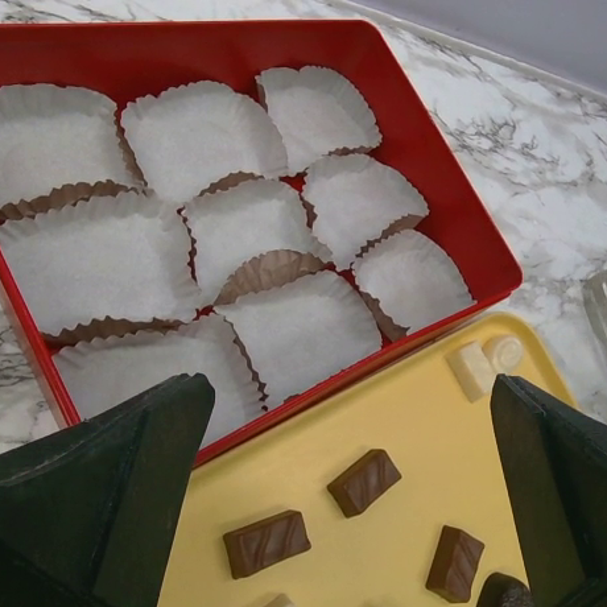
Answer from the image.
A crop window starts centred on the image; to move it farther from the red box located at (x=132, y=60), should it slide right or left? Format: JSON
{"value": "right"}
The red box located at (x=132, y=60) would vanish from the frame earliest under a pan in which direction, right or left? Format: JSON
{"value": "right"}
